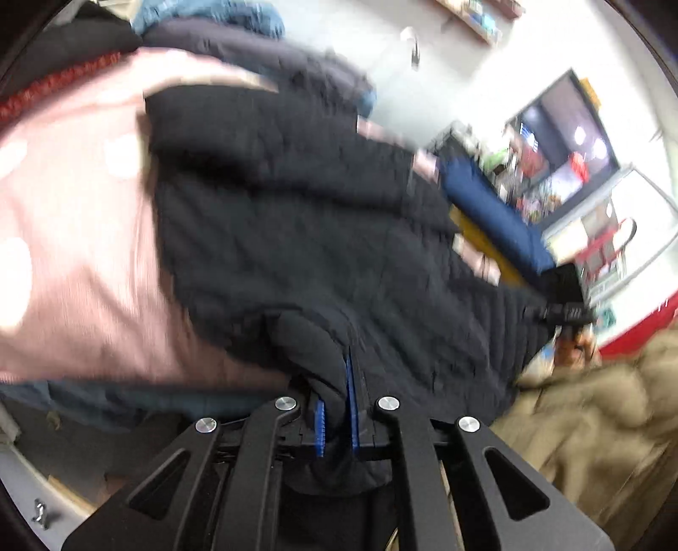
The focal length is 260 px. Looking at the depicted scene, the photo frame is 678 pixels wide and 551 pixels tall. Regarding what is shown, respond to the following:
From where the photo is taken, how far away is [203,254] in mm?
161

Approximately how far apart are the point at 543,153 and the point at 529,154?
308mm

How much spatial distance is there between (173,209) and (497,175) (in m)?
1.468

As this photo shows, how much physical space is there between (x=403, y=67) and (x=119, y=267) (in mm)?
1746

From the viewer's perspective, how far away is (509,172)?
1071mm

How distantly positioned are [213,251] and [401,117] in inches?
67.17

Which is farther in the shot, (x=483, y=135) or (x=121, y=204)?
(x=483, y=135)

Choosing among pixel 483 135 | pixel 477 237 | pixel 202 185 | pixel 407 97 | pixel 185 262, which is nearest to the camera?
pixel 185 262

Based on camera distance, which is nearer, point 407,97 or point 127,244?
point 127,244

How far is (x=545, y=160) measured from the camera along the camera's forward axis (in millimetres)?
3216

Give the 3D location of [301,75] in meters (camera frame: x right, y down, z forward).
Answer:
(-0.143, -0.806, 0.759)

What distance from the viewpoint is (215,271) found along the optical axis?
6.26 inches

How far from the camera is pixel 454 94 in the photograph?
1.186 meters

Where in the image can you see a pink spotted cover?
(72, 237)

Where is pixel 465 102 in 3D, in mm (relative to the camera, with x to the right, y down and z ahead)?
(810, -1155, 1203)

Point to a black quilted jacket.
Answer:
(297, 220)

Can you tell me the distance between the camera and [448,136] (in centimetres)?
127.7

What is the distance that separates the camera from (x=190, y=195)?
17.2 cm

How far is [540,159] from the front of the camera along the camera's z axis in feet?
10.683
